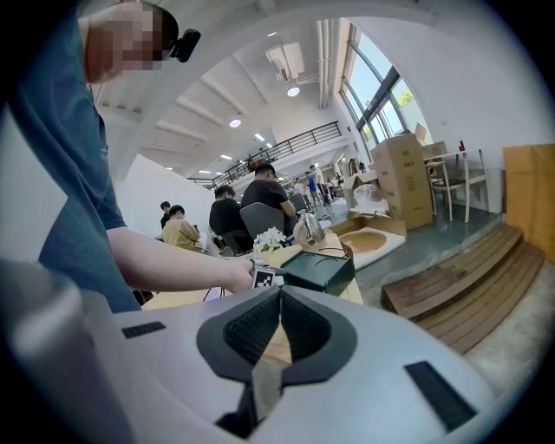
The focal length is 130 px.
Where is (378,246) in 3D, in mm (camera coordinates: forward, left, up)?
(1121, -981, -232)

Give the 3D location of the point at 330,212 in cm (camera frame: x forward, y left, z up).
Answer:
(392.3, -157.9, 35.7)

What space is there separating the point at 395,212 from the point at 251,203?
174.1 cm

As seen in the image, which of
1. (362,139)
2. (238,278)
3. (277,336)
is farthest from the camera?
(362,139)

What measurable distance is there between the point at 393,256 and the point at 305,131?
23.165 ft

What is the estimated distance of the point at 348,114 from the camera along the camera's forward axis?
415.4 centimetres

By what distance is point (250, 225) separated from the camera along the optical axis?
1.24 metres

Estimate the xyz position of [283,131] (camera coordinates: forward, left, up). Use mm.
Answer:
(6024, -159, 4811)

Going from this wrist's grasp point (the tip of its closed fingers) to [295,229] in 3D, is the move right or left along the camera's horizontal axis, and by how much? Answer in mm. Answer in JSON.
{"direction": "right", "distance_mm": 88}

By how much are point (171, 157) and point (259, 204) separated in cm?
819.1

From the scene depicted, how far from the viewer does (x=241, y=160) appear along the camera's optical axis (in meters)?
7.31

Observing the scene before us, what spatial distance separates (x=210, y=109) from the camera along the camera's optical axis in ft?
15.14

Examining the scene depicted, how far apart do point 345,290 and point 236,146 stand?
7864mm

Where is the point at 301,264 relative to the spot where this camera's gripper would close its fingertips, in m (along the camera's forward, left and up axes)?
(0.398, -0.091, -0.112)

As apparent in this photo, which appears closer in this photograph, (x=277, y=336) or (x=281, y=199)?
(x=277, y=336)

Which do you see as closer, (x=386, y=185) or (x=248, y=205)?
(x=248, y=205)

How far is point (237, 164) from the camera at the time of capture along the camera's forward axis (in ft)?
24.02

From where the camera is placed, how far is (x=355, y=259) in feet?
3.66

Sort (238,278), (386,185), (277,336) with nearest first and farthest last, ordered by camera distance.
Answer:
(238,278)
(277,336)
(386,185)

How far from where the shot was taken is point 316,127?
5744 mm

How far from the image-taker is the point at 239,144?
6291 mm

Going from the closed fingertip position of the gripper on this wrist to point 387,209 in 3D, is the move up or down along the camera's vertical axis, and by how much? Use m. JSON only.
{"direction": "up", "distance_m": 0.240}

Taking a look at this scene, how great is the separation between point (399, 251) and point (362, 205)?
82.5 cm

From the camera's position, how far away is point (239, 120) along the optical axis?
492.0cm

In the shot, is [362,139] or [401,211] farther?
[362,139]

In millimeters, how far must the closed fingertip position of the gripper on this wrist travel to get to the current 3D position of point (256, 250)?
663

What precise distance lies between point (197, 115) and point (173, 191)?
170.21 inches
